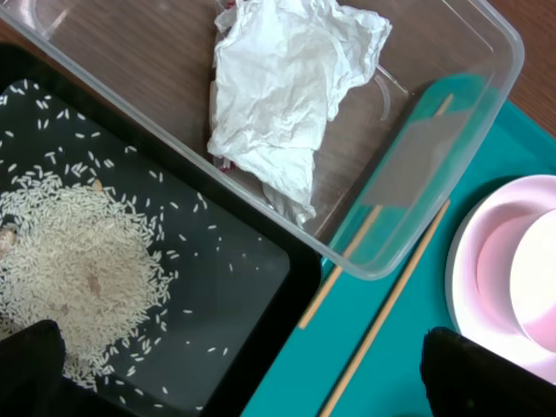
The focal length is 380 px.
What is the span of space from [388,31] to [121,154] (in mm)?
221

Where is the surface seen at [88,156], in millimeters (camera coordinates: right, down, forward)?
(-137, -37, 260)

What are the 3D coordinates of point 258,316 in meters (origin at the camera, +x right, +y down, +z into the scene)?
(-0.016, 0.085, 0.295)

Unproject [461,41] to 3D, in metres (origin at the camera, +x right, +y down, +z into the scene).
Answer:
(0.123, -0.113, 0.264)

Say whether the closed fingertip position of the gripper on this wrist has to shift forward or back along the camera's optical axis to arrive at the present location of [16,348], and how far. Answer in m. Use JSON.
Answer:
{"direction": "back", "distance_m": 0.023}

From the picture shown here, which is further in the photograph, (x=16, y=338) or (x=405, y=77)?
(x=405, y=77)

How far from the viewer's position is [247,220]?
0.952 feet

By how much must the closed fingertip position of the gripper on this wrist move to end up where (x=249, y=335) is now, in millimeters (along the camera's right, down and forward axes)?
(-14, 65, 197)

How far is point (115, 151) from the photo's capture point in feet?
0.87

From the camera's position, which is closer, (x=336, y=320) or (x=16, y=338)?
(x=16, y=338)

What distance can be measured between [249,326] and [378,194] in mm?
140

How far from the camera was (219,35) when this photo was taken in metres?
0.26

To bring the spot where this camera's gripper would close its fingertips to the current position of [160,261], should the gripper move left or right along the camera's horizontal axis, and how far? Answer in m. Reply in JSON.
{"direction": "left", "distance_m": 0.079}

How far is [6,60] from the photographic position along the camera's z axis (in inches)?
9.06

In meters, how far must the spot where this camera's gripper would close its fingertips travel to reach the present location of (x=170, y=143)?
0.13

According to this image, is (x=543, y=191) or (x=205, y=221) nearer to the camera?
(x=205, y=221)

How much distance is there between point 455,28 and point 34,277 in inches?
13.11

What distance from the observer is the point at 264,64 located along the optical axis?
251 millimetres

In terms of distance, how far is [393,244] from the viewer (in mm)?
225

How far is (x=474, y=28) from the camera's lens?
0.25 m

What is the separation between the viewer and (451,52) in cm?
27.9

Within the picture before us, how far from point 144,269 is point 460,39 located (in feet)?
0.89

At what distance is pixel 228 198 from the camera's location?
283 millimetres

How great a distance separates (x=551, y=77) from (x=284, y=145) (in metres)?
0.31

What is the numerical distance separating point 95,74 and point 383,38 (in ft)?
0.72

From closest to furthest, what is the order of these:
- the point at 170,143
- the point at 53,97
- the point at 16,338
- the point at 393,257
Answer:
1. the point at 16,338
2. the point at 170,143
3. the point at 393,257
4. the point at 53,97

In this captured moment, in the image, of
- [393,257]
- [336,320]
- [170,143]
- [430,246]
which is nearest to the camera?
[170,143]
